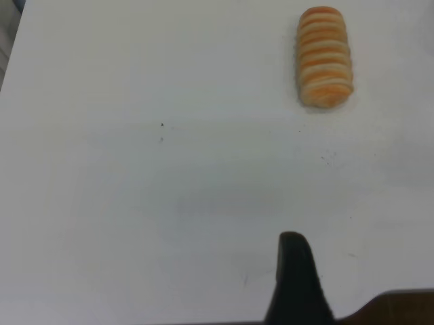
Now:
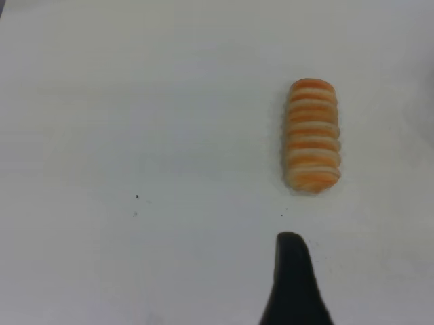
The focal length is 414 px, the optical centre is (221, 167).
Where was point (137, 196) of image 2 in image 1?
[162, 124]
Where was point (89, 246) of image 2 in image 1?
[120, 167]
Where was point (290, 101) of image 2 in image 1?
[300, 29]
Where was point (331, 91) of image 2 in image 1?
[339, 15]
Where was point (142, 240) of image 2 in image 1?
[168, 160]
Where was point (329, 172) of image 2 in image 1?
[342, 84]
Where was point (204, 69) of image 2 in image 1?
[216, 12]
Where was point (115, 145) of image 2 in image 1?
[138, 82]
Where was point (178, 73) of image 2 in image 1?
[191, 17]
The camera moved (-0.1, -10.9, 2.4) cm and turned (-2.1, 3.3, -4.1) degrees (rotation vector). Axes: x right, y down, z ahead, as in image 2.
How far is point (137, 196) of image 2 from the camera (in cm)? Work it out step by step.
Same point in image 1: (162, 124)
Lens distortion: small
Without the rotation = (162, 124) rotated by (2.1, -3.3, 4.1) degrees = (141, 103)
Disparity in y = 103 - 196 = -93 px
Pixels from centre = 103 - 167 = -64 px
Depth = (focal length * move down - pixels from centre * move ahead) / disparity = (414 * (-10.9) - (-64) * 2.4) / (-93) = (-4512.6 - (-153.6)) / (-93) = -4359 / (-93) = 46.9 cm
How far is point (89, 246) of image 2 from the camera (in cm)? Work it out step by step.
Same point in image 1: (120, 167)
Lens distortion: small
Without the rotation = (120, 167) rotated by (2.1, -3.3, 4.1) degrees = (95, 143)
Disparity in y = 143 - 246 = -103 px
Pixels from centre = 143 - 167 = -24 px
Depth = (focal length * move down - pixels from centre * move ahead) / disparity = (414 * (-10.9) - (-24) * 2.4) / (-103) = (-4512.6 - (-57.6)) / (-103) = -4455 / (-103) = 43.3 cm
